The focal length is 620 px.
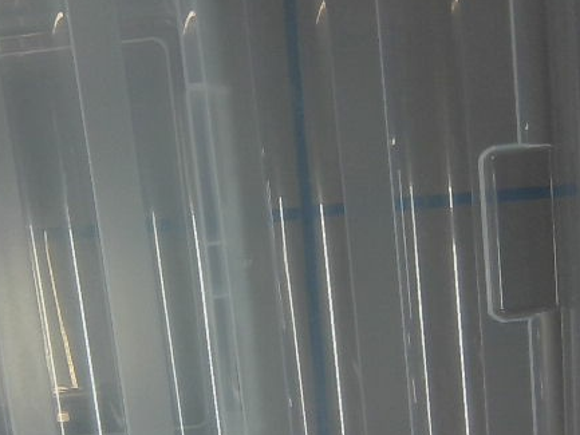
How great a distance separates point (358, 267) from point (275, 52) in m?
0.178

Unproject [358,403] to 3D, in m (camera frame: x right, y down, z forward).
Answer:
(0.056, 0.152, 0.506)

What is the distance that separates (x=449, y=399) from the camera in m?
0.508

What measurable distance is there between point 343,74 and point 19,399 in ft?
1.196

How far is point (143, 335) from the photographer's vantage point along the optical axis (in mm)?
490

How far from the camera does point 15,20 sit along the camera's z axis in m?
0.465

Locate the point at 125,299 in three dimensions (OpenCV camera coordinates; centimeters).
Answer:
(-13.0, 6.5, 48.6)

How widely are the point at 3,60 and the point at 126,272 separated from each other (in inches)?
7.26

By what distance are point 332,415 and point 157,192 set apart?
23.0 centimetres

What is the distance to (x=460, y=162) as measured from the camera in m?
0.492

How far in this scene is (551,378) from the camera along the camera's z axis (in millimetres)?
509

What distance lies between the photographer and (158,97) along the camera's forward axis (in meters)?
0.476

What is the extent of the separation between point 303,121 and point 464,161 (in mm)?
128

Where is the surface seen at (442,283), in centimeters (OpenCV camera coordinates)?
(12.1, 5.2, 50.0)

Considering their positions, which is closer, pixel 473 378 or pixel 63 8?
pixel 63 8

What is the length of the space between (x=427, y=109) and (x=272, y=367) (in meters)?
0.238

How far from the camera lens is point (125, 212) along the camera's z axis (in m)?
0.481

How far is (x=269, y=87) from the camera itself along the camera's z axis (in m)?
0.482

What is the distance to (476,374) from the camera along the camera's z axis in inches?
19.94
